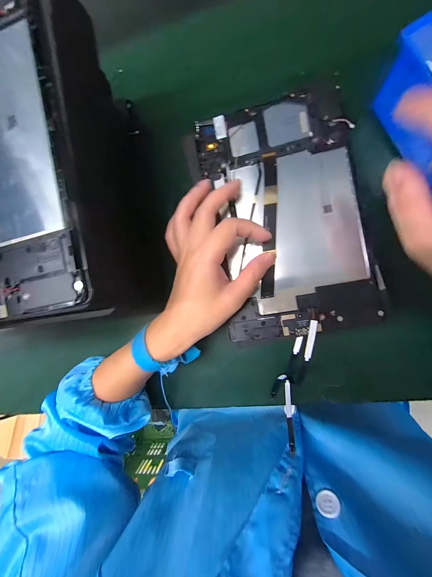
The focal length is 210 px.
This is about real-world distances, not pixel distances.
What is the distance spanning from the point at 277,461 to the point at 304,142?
0.329 meters

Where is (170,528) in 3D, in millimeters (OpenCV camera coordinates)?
(-41, 215, 189)

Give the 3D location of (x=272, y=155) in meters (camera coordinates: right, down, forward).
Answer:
(0.059, -0.138, 0.219)

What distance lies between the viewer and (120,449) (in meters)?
0.256

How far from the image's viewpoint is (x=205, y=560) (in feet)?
0.515

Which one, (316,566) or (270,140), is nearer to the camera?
(316,566)

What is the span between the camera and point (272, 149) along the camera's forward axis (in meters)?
0.219

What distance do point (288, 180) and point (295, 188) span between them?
0.44 inches

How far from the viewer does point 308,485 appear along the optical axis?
0.684ft

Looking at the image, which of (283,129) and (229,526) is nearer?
(229,526)

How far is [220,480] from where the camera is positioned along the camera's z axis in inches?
8.53

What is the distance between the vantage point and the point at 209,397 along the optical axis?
0.976 feet

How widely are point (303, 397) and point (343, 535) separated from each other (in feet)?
0.346

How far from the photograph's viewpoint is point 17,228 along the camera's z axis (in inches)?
5.32

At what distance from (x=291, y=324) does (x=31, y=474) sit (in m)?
0.303

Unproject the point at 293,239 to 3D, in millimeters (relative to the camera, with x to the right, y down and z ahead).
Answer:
(80, -50, 216)

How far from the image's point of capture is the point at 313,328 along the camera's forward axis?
19.7 centimetres

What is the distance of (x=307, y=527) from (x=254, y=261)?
0.232 metres

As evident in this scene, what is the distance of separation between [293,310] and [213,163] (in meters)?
0.180

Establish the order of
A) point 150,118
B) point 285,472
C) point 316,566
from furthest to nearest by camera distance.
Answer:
point 150,118 → point 285,472 → point 316,566

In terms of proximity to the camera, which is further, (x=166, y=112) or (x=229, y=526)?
(x=166, y=112)

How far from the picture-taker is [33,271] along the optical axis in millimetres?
128

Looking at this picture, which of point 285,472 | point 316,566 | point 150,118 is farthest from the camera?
point 150,118
